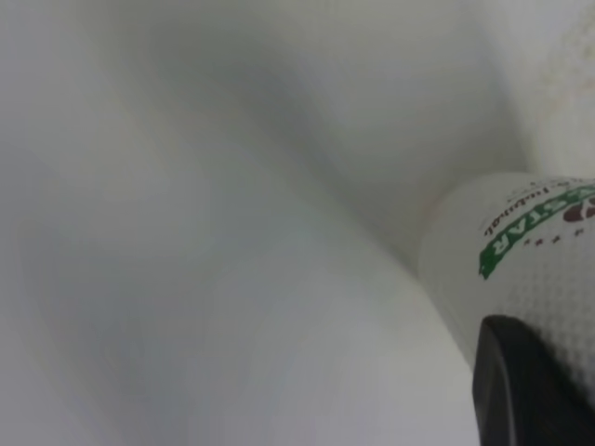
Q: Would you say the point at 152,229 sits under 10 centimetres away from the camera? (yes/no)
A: No
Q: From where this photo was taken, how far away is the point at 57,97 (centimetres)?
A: 21.7 centimetres
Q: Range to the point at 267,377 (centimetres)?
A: 25.0 centimetres
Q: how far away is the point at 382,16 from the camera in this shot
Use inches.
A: 8.6 inches
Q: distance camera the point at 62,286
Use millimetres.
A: 234 millimetres
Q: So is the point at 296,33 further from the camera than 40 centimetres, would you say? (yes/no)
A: No
